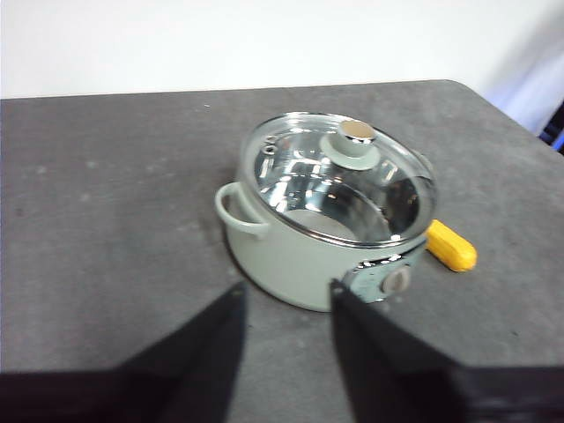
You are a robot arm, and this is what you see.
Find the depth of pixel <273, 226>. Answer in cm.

Around 40.1 centimeters.

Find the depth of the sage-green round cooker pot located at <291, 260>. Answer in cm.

Around 41.3 centimeters.

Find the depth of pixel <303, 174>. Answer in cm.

Around 56.3 centimeters.

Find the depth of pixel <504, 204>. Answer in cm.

Around 73.5 centimeters.

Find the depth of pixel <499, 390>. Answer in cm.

Around 5.3 centimeters.

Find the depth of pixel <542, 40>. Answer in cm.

Around 122.4 centimeters.

